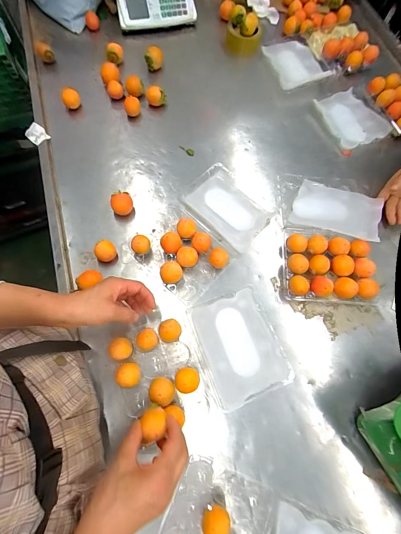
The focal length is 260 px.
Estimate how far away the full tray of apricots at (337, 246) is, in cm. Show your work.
Opposite edges: (322, 182), (322, 299)
Real size ≈ 25.5 cm
Size in pixels = 299 - 182 = 117 px
Depth = focal length · real size / size in pixels = 260 · 25.5 / 117 = 56.7 cm
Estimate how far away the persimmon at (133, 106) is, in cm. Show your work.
Opposite edges: (132, 96), (132, 118)
Real size ≈ 5.6 cm
Size in pixels = 118 - 96 = 22 px
Depth = focal length · real size / size in pixels = 260 · 5.6 / 22 = 66.2 cm
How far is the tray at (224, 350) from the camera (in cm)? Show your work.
Opposite edges: (118, 386), (270, 327)
Real size ≈ 29.8 cm
Size in pixels = √((270 - 118)² + (386 - 327)²) = 163 px
Depth = focal length · real size / size in pixels = 260 · 29.8 / 163 = 47.5 cm
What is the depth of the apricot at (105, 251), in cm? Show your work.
Opposite edges: (105, 239), (105, 263)
Real size ≈ 4.9 cm
Size in pixels = 263 - 239 = 24 px
Depth = focal length · real size / size in pixels = 260 · 4.9 / 24 = 53.1 cm
